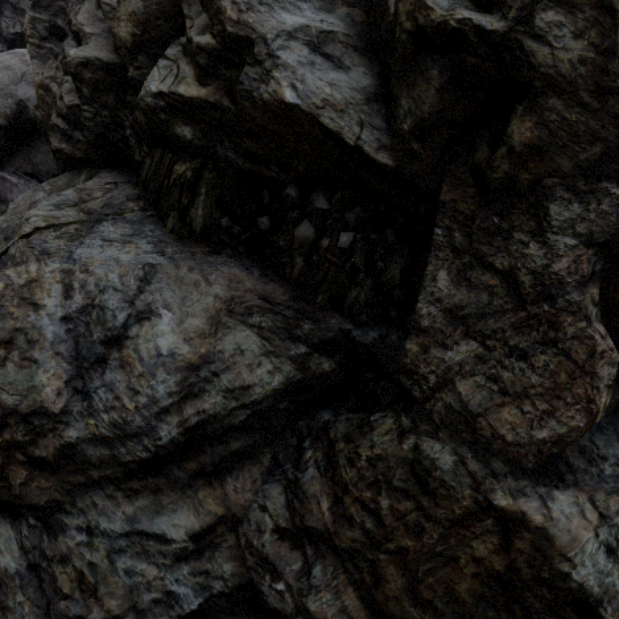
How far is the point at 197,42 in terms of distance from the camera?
331cm

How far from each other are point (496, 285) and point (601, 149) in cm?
93

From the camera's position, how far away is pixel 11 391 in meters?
2.72

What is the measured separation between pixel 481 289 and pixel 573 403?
0.80 meters

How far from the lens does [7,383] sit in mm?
2723

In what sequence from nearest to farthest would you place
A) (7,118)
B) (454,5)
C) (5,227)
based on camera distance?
(454,5) < (5,227) < (7,118)

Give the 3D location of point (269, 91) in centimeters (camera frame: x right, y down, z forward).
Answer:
(-29, -162, 300)

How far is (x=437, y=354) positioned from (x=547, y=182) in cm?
121

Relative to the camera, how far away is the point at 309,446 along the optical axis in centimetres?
311

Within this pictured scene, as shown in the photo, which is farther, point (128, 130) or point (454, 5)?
point (128, 130)

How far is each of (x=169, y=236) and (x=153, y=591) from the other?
2.59 metres

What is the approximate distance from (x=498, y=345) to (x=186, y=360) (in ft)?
6.69

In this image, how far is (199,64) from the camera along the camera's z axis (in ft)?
11.1

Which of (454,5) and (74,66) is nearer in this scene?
(454,5)

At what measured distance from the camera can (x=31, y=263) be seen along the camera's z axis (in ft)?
10.2

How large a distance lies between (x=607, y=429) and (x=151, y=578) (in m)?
3.07

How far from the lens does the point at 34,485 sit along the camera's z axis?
2758mm

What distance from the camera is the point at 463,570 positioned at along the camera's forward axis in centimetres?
234

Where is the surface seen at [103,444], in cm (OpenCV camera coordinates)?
(-131, 84, 277)

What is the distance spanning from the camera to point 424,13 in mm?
2301

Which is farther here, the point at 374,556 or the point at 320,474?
the point at 320,474

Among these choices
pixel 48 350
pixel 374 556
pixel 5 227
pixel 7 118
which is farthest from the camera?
pixel 7 118

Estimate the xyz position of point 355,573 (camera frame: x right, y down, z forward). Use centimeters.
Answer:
(29, 161, 273)
